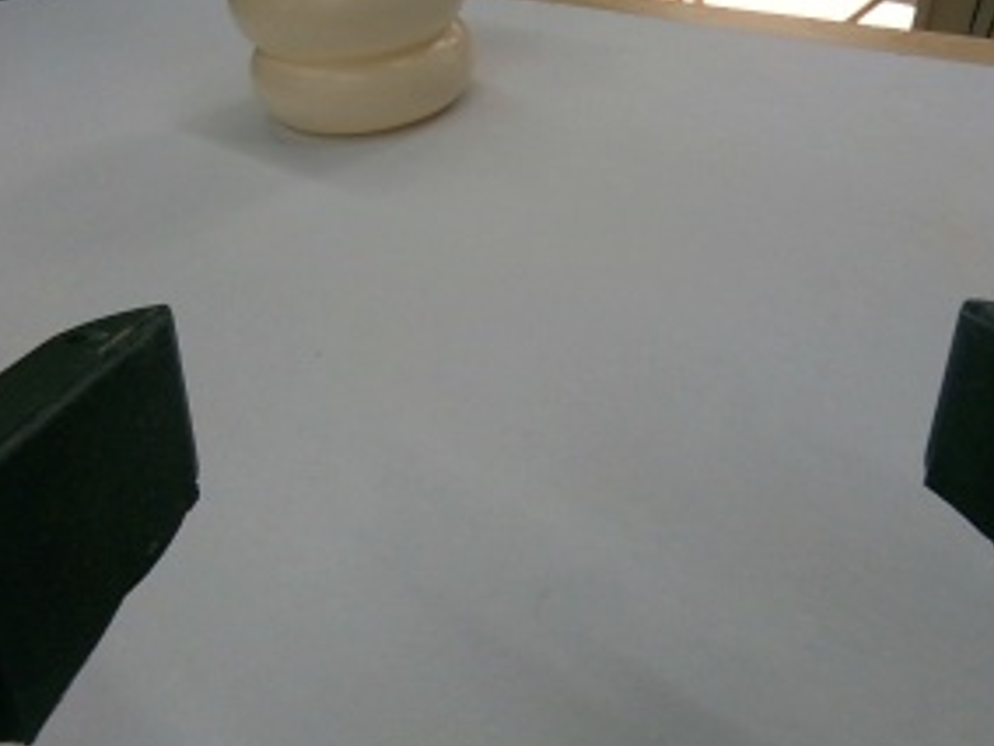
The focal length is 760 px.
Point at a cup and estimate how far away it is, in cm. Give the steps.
Pixel: (348, 19)
Edge pixels: (243, 31), (467, 31)
Span in pixels = 467 − 243 = 224 px
Real span ≈ 9.5 cm
Depth = focal length × real span ÷ span in pixels = 760 × 9.5 ÷ 224 = 32.2 cm
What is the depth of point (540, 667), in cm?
14.3
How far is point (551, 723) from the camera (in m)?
0.13
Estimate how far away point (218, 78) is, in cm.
40.7
